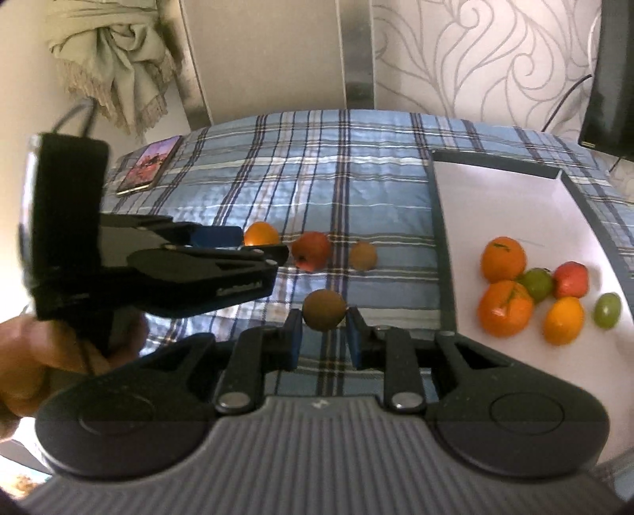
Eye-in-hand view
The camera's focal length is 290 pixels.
the spot at pixel (532, 66) distance from lens (cm): 39
the spot at pixel (201, 81) depth (cm): 49
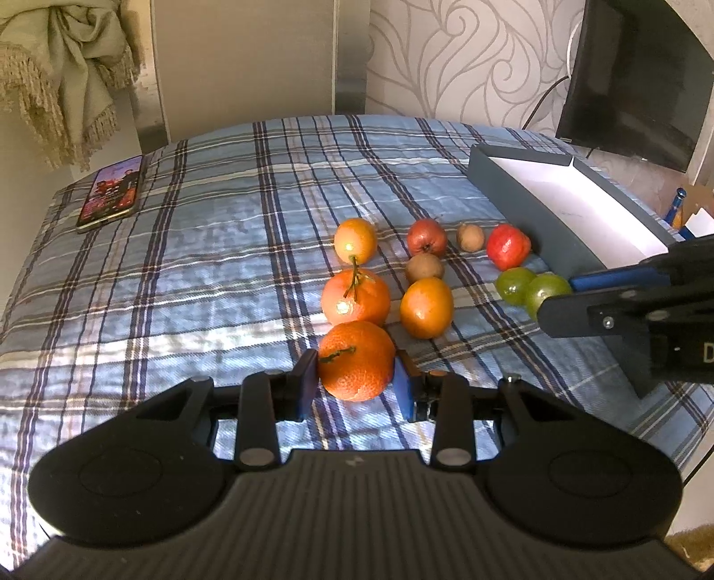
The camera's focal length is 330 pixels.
the spot at pixel (246, 288) distance from lens (cm): 22
the spot at pixel (357, 256) depth (cm): 23
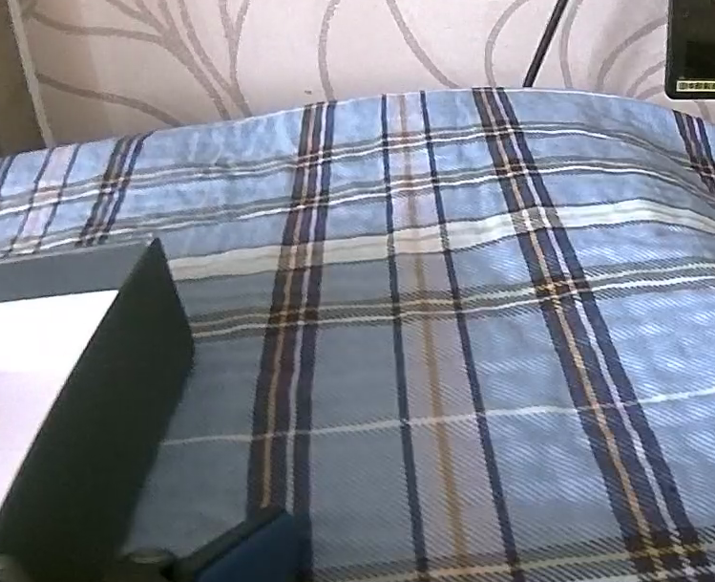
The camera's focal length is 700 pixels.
the spot at pixel (422, 382) distance from lens (cm): 19
the spot at pixel (473, 71) depth (cm): 48
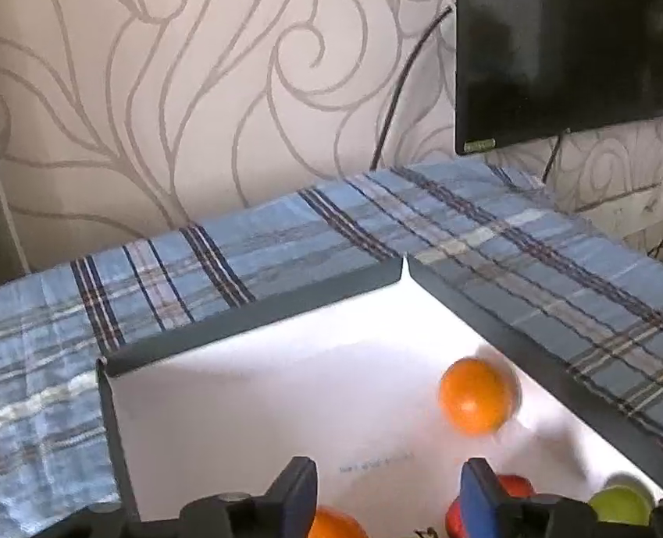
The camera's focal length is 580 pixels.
the spot at pixel (114, 74) distance from lens (cm): 48
the spot at pixel (421, 31) depth (cm): 61
